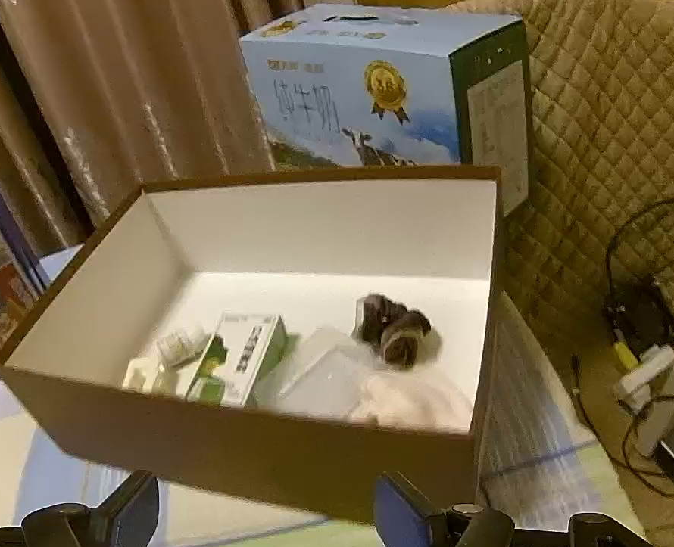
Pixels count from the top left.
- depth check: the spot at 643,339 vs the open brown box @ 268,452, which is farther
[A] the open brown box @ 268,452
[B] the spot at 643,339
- [B]
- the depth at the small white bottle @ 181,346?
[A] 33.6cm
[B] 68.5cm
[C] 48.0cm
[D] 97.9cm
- [C]
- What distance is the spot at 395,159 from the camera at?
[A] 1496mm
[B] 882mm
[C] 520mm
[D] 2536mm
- [C]
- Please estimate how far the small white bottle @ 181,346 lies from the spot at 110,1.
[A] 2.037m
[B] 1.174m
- [B]
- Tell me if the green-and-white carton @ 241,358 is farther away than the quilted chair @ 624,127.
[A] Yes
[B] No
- [B]
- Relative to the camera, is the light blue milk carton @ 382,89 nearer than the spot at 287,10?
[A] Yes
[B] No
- [A]
